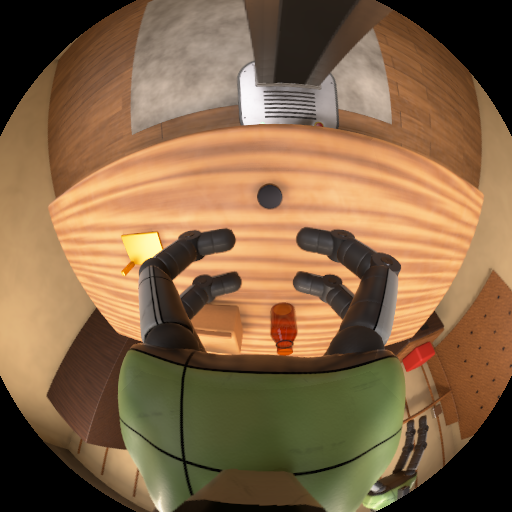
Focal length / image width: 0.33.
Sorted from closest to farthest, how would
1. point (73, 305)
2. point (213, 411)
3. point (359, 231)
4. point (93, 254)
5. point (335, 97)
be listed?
point (213, 411) < point (359, 231) < point (93, 254) < point (335, 97) < point (73, 305)

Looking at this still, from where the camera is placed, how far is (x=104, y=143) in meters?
0.762

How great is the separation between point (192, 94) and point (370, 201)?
113.6 centimetres

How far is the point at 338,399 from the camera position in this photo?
0.070 feet

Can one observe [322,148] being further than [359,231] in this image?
No

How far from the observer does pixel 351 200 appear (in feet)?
0.895

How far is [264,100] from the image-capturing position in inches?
20.54

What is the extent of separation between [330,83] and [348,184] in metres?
0.703

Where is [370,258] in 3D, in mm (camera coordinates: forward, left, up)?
(73, -58, -1)

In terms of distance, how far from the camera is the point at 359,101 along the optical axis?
1.954 feet

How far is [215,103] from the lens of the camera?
69.6cm

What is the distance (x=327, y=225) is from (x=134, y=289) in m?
0.577

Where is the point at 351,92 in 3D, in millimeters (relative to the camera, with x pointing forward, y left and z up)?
(571, -584, 1001)

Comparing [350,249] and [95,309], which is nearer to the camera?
[350,249]

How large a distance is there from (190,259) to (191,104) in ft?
3.786

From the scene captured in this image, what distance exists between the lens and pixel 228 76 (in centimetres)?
58.9

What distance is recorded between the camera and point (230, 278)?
12.5 cm

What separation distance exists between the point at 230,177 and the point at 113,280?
1.737ft

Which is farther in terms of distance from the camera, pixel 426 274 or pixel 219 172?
pixel 426 274

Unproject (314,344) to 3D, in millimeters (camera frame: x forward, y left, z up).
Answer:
(543, -215, -326)

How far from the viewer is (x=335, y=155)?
0.233 metres

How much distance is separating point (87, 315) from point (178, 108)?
9.338ft

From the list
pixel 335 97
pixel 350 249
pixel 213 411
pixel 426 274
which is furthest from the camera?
pixel 335 97
